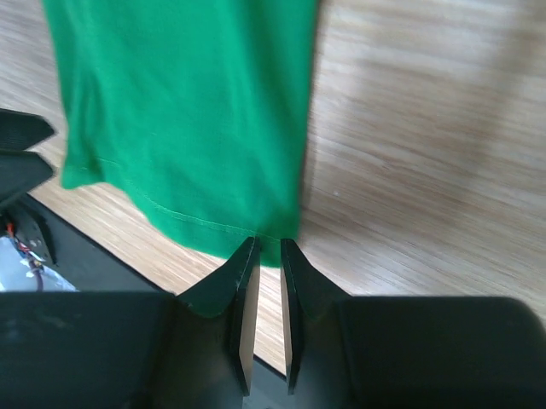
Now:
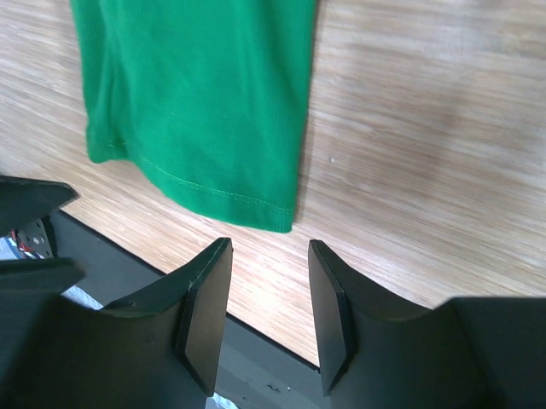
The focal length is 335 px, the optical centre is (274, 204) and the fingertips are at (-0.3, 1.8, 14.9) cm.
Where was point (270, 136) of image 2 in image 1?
[263, 163]
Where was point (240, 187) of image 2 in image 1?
[232, 217]
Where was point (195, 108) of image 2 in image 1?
[179, 128]
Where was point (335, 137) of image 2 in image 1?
[339, 168]
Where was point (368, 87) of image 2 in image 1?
[381, 113]
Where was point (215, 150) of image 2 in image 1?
[203, 175]
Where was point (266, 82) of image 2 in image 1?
[258, 101]
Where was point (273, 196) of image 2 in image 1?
[271, 227]
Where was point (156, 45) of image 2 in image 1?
[132, 55]
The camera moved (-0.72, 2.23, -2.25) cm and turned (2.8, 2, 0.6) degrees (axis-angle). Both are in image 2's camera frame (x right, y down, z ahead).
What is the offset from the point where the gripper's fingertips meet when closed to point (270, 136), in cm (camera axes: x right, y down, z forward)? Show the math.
In image 1: (263, 163)
Lens distortion: small
Without the rotation = (263, 163) rotated by (-2.8, -2, -0.6) degrees = (251, 180)
Parallax in y = 180 - 136 = 44 px
Pixels from centre = 180 - 204 = -24 px
Depth = (focal length * move down - pixels from centre * move ahead) / parallax = (335 * 2.23 - (-24) * (-2.25)) / 44 = (747.05 - 54) / 44 = 693.05 / 44 = 15.8 cm
Right of the camera = (x - centre x) * depth / focal length = (270 - 274) * 15.8 / 335 = -0.2 cm
Down from the camera = (y - centre y) * depth / focal length = (136 - 204) * 15.8 / 335 = -3.2 cm
Offset = (right, down, depth) - fingertips = (-0.2, -3.2, 15.8) - (-0.3, 1.8, 14.9) = (0.1, -5.0, 0.9) cm
Between the fingers? no
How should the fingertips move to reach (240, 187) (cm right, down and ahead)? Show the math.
In image 1: (232, 217)
Lens distortion: small
Without the rotation = (232, 217) rotated by (-2.8, -2, -0.6) degrees = (220, 234)
Parallax in y = 234 - 187 = 47 px
Pixels from centre = 234 - 204 = 30 px
Depth = (focal length * move down - pixels from centre * move ahead) / parallax = (335 * 2.23 - 30 * (-2.25)) / 47 = (747.05 - (-67.5)) / 47 = 814.55 / 47 = 17.3 cm
Right of the camera = (x - centre x) * depth / focal length = (240 - 274) * 17.3 / 335 = -1.8 cm
Down from the camera = (y - centre y) * depth / focal length = (187 - 204) * 17.3 / 335 = -0.9 cm
Offset = (right, down, depth) - fingertips = (-1.8, -0.9, 17.3) - (-0.3, 1.8, 14.9) = (-1.5, -2.7, 2.4) cm
Between the fingers? no
